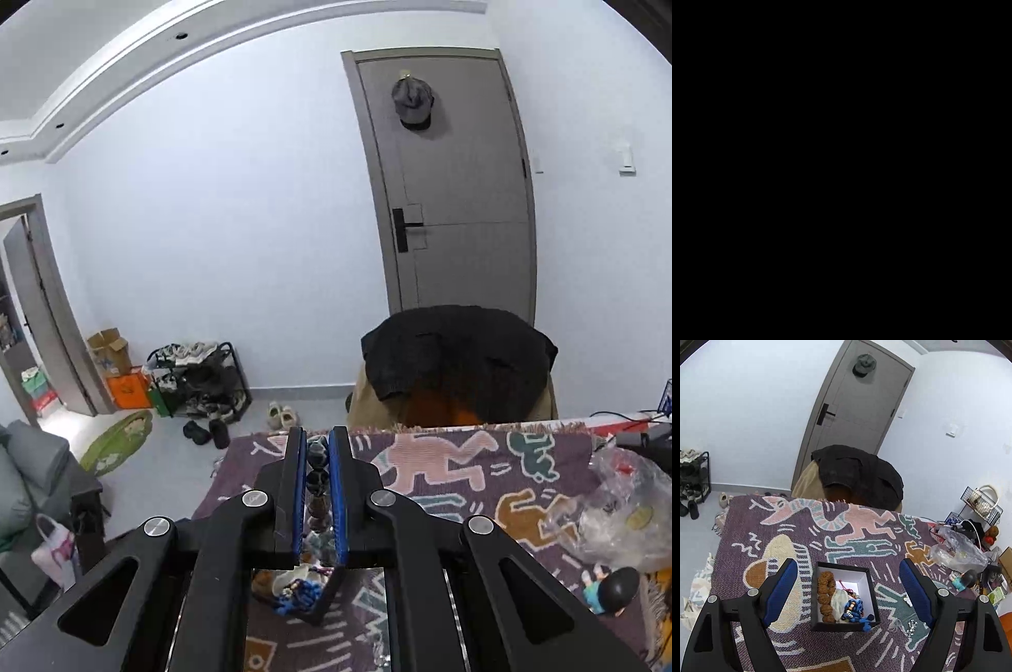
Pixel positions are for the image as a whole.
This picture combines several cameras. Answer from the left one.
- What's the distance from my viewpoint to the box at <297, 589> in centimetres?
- ~32 cm
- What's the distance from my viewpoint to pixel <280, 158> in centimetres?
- ~152 cm
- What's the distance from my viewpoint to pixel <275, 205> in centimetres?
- ~163 cm
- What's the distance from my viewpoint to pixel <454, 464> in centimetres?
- ~52 cm
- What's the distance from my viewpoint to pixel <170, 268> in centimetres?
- ~186 cm
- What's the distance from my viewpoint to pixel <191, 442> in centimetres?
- ~182 cm
